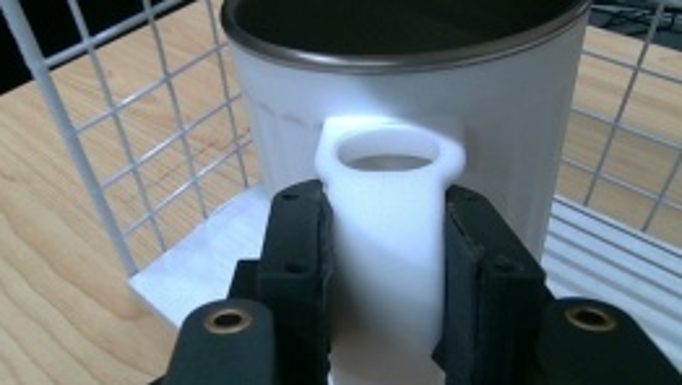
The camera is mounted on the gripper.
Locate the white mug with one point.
(404, 94)
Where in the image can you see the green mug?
Not found
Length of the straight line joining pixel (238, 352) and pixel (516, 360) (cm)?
3.7 centimetres
